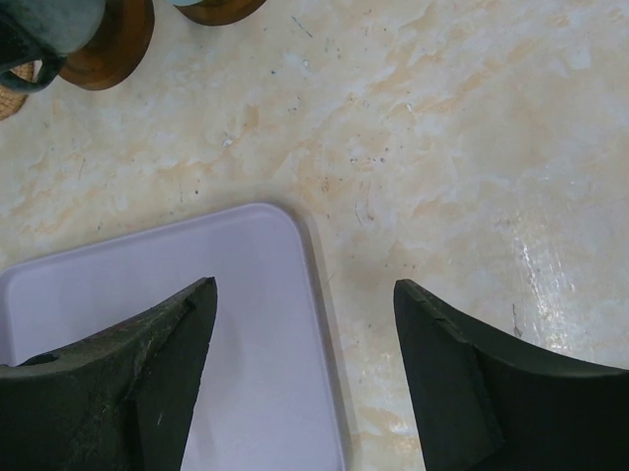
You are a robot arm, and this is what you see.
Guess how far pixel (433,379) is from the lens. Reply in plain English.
Pixel (433,379) lies at roughly 10.5 cm from the camera.
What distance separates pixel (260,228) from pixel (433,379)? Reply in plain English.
The distance of pixel (260,228) from pixel (433,379) is about 20.2 cm.
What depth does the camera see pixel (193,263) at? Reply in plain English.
In camera coordinates, pixel (193,263) has a depth of 30.5 cm.
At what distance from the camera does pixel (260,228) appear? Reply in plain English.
As far as I can tell, pixel (260,228) is 28.9 cm from the camera.
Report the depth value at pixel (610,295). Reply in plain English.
Pixel (610,295) appears at a camera distance of 22.6 cm.
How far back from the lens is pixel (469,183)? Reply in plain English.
Pixel (469,183) has a depth from the camera of 25.1 cm.
